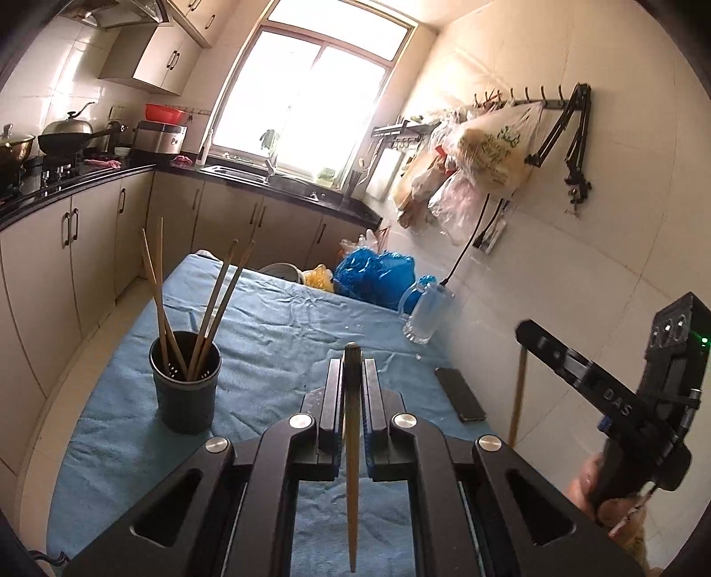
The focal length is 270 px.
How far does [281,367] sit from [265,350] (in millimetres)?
44

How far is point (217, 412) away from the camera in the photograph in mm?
303

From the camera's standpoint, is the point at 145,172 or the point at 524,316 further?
the point at 145,172

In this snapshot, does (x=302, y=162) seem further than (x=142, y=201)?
Yes

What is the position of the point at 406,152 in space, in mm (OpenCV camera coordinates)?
(324, -886, 1480)

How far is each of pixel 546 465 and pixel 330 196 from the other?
6.546 feet

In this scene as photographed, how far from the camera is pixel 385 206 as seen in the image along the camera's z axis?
1621 millimetres

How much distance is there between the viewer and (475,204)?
0.821 metres

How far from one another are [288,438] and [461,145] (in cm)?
82.5

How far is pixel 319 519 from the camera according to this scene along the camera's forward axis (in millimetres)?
230

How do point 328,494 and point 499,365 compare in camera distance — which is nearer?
point 328,494

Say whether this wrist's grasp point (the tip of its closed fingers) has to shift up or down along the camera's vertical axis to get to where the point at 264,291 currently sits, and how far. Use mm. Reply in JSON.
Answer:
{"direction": "up", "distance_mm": 48}

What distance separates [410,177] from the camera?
121.9cm

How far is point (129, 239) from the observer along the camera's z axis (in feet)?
3.702

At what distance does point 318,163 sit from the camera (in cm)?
195.0

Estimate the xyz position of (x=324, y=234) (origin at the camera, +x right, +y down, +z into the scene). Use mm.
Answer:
(-174, -374, 1600)

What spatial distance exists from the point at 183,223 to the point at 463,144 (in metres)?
1.512

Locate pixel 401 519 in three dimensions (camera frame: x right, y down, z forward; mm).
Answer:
(62, 283, 258)

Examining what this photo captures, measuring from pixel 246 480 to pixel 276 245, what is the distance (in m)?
1.613

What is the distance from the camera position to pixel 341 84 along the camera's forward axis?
1653mm

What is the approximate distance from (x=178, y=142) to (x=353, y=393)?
177.1 cm

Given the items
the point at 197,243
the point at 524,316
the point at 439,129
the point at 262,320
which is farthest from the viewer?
the point at 197,243

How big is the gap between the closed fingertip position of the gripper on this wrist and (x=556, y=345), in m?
0.138

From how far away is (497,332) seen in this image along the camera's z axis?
0.683 metres

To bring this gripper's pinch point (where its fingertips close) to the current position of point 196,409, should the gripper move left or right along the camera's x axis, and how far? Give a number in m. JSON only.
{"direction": "left", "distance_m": 0.169}

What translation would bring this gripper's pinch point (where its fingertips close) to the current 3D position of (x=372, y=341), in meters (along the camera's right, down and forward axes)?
(0.045, 0.067, 0.492)

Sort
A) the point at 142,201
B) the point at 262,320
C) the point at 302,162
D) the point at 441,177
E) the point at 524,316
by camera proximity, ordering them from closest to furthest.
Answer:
the point at 262,320
the point at 524,316
the point at 441,177
the point at 142,201
the point at 302,162
